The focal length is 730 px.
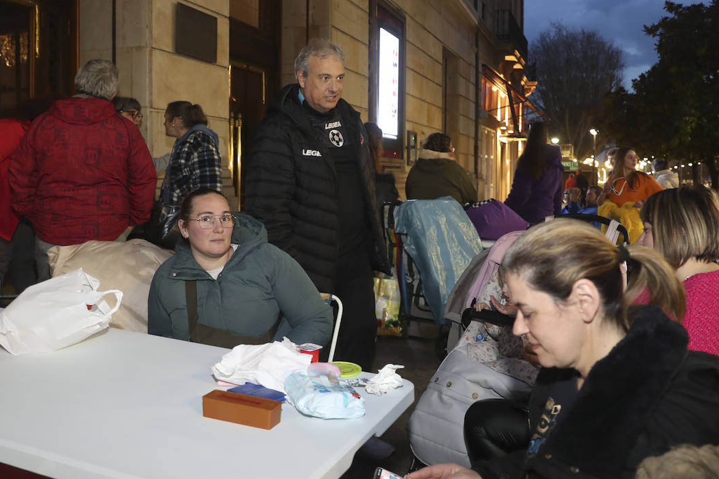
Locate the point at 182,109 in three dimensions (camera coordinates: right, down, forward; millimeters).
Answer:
(-1231, -900, 5039)

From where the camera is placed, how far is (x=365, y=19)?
11.1m

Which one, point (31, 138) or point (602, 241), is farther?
point (31, 138)

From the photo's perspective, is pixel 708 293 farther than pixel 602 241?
Yes

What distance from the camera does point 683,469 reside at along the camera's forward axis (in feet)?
4.43

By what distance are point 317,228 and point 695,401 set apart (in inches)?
97.7

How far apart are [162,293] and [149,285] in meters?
0.41

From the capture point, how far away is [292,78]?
30.2 feet

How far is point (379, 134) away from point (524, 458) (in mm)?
4444

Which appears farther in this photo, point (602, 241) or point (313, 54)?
point (313, 54)

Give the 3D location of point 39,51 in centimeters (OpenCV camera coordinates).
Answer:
(-261, -154, 590)

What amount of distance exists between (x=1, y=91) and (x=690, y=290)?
198 inches

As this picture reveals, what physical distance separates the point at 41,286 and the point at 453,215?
3.86 m

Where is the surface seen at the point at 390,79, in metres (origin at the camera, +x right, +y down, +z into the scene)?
(0.51, -2.73, 12.54)

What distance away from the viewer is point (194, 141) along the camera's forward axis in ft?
15.7

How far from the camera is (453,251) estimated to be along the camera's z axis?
19.3ft

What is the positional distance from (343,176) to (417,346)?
292 centimetres

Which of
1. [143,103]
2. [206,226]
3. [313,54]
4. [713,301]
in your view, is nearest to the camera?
[713,301]

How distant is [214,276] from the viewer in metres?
3.11

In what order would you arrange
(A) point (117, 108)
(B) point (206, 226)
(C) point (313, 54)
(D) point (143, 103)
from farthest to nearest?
(D) point (143, 103) → (A) point (117, 108) → (C) point (313, 54) → (B) point (206, 226)

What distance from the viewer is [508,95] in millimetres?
28873

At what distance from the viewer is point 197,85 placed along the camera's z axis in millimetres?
6896

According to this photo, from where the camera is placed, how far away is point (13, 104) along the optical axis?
563 cm
